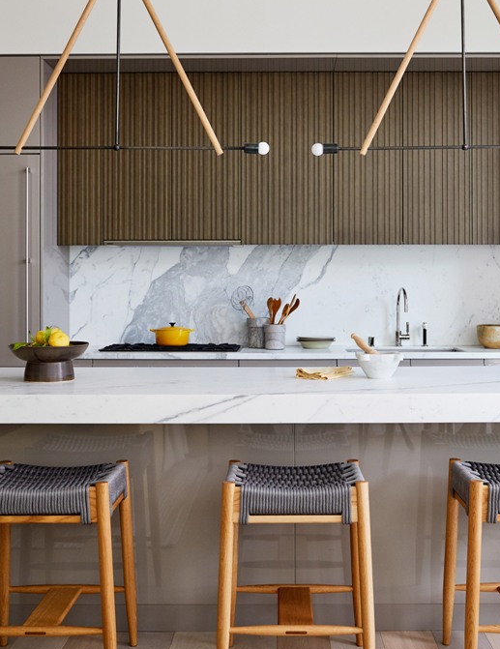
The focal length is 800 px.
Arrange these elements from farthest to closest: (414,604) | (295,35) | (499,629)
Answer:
1. (295,35)
2. (414,604)
3. (499,629)

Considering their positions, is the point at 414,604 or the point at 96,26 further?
the point at 96,26

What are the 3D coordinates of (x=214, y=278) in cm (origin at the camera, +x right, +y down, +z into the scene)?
(-22, -29, 493)

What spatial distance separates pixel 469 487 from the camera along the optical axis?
2374 millimetres

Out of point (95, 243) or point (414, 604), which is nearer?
point (414, 604)

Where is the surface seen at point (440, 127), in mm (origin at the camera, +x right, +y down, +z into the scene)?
(1095, -1133, 4477)

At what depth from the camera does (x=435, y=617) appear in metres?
2.81

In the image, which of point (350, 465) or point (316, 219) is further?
point (316, 219)

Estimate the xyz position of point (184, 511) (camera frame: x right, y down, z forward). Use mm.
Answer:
(-221, 631, 2794)

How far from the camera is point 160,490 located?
279 centimetres

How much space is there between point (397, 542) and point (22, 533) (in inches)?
50.5

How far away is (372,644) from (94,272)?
3164 mm

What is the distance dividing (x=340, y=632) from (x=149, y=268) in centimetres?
300

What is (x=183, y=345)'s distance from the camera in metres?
4.65

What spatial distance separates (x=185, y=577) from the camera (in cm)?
282

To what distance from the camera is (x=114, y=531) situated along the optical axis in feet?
9.22

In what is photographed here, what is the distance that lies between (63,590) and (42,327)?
1942 millimetres

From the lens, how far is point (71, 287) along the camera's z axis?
16.4 ft

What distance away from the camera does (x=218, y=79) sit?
4.53 meters

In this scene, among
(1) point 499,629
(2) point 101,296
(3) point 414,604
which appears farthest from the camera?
(2) point 101,296

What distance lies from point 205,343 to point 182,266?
1.66 feet

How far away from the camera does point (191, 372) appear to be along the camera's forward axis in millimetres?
3038

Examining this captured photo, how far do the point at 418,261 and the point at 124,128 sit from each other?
1.93 m
